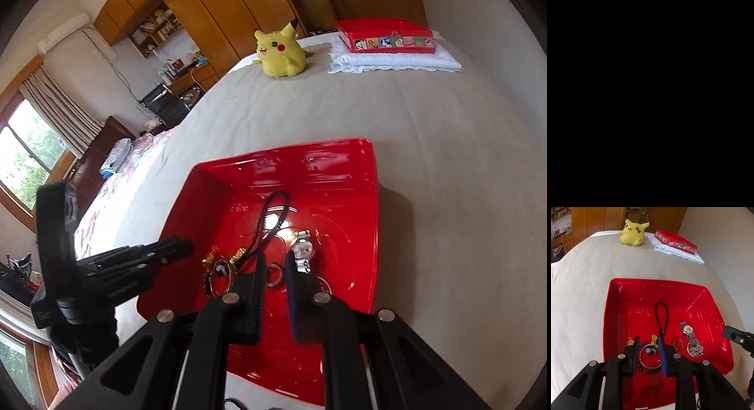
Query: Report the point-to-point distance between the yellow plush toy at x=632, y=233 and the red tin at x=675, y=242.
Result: 254 millimetres
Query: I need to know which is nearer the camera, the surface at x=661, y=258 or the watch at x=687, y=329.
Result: the watch at x=687, y=329
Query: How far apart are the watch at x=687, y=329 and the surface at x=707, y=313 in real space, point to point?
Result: 85 millimetres
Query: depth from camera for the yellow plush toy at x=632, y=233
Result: 361 millimetres
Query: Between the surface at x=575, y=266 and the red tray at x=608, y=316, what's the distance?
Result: 319 millimetres
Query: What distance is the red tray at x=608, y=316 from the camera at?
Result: 149 millimetres
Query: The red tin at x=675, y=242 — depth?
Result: 459 millimetres
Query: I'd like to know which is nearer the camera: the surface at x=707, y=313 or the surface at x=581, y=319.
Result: the surface at x=581, y=319
